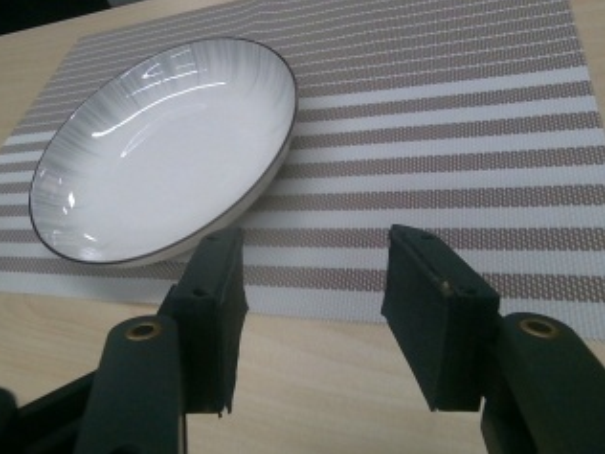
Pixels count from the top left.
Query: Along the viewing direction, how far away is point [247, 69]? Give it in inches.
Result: 11.1 in.
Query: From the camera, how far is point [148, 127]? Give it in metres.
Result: Maybe 0.312 m.
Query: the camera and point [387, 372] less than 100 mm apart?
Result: nope
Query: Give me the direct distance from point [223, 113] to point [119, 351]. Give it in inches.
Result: They're about 10.0 in apart.
